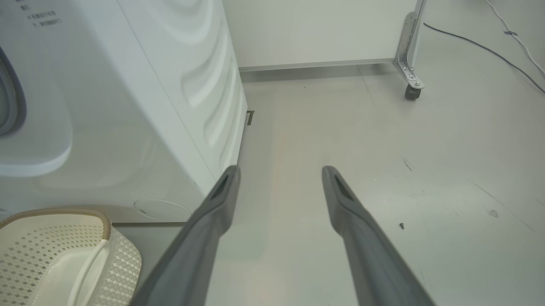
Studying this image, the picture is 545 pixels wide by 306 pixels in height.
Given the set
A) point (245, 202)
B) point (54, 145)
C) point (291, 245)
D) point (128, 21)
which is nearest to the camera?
point (128, 21)

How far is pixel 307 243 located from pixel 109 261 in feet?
1.193

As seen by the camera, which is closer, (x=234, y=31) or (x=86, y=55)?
(x=86, y=55)

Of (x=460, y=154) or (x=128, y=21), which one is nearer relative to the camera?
(x=128, y=21)

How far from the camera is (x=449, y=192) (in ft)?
1.582

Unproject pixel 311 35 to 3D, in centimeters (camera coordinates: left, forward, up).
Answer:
(-14.8, 72.2, 46.1)

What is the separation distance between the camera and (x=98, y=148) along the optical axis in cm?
28.2

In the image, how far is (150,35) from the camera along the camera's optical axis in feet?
0.818

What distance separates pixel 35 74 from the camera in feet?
0.714

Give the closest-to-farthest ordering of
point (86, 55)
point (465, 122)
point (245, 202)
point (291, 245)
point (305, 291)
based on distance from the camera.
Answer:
point (86, 55)
point (305, 291)
point (291, 245)
point (245, 202)
point (465, 122)

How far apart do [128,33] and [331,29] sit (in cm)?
69.3

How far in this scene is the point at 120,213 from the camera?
1.462 feet

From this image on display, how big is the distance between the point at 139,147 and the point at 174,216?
21.6cm

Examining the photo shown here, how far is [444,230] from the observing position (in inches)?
16.84

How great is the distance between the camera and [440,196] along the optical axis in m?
0.478

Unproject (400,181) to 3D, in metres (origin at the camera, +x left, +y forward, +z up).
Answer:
(-0.328, 0.518, -0.034)

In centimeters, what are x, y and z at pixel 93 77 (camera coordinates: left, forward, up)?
(17.5, 20.4, 9.0)

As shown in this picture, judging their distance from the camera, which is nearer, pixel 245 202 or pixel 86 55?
pixel 86 55

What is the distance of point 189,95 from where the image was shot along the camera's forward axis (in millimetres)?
343

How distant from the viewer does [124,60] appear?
208mm

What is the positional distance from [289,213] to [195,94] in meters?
0.324

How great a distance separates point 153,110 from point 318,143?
18.85 inches

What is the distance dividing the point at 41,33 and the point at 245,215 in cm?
43.4
